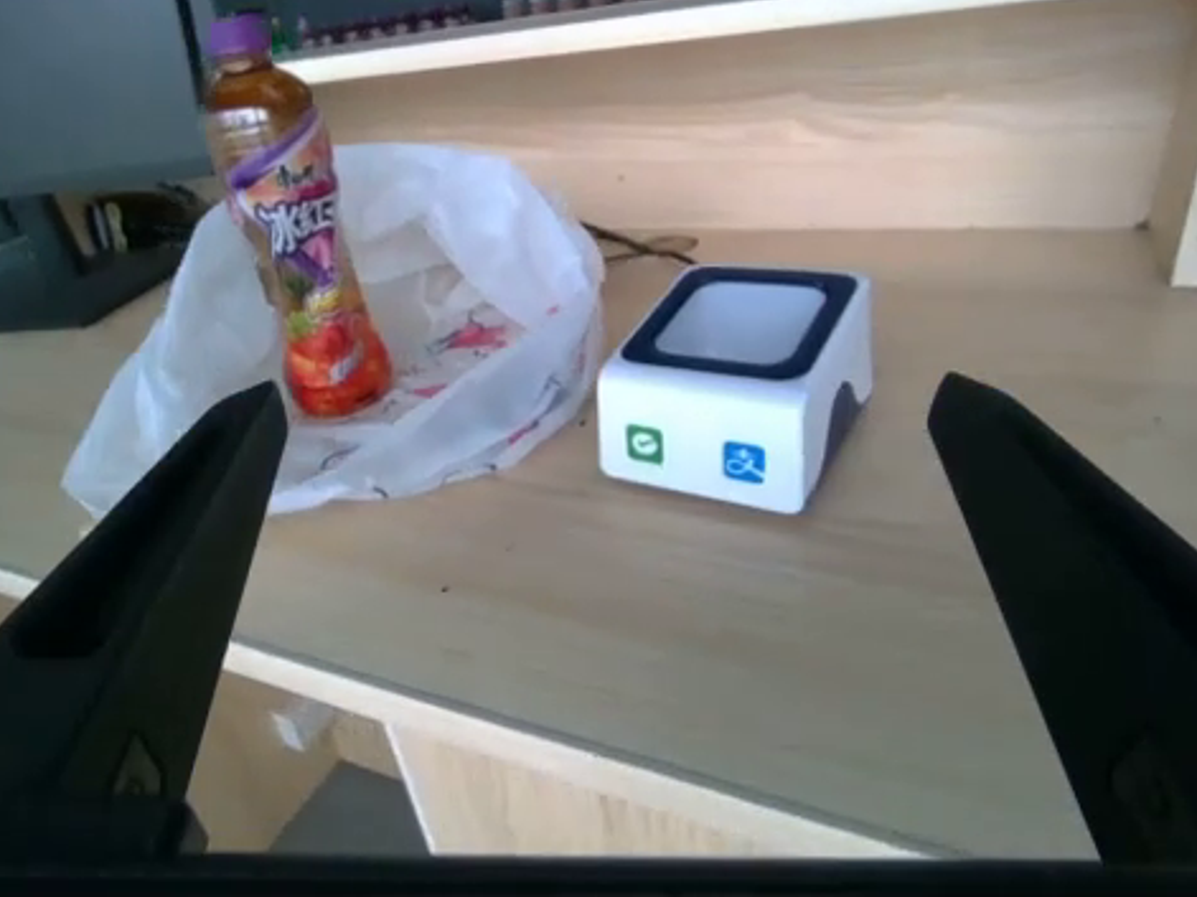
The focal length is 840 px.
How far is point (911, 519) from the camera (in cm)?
35.0
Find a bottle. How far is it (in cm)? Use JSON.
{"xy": [296, 232], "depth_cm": 45.4}
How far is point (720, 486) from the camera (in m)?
0.364
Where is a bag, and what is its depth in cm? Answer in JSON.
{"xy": [481, 400], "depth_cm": 42.8}
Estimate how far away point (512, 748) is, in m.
0.295
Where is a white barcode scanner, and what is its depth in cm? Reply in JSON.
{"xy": [743, 387], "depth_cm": 34.6}
